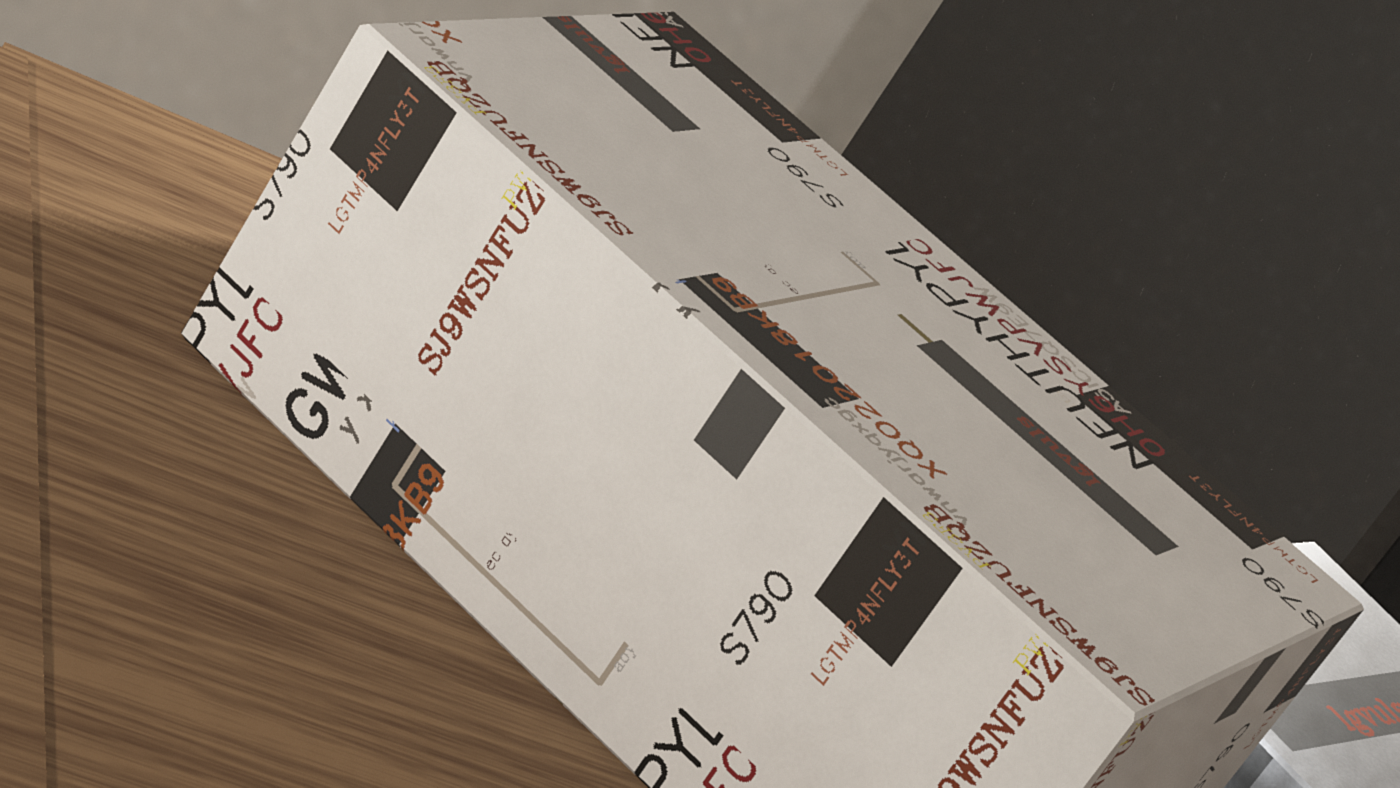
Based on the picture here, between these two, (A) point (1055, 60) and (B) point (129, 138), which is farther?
(A) point (1055, 60)

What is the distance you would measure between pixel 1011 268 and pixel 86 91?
6.171ft

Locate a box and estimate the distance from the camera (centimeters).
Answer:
[740,433], 51.0 centimeters

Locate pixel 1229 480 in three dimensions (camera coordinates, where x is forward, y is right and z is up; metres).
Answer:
(2.409, 0.364, -0.059)

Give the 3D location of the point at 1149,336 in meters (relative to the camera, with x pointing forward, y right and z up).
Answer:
(2.423, 0.311, 0.040)

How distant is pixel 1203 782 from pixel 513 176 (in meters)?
0.148

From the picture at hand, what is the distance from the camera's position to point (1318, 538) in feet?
7.818

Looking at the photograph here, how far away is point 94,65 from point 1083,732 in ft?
9.966

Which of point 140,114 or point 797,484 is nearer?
point 797,484

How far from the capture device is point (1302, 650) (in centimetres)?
54.6

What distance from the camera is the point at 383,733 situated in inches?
19.67

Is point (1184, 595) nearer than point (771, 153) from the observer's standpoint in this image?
Yes

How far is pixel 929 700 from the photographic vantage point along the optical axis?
0.499 metres

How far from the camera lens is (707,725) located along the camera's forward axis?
519 mm

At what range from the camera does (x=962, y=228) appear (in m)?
2.480

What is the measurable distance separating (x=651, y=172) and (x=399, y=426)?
0.184 feet

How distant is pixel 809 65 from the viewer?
10.813ft

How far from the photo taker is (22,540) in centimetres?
48.9
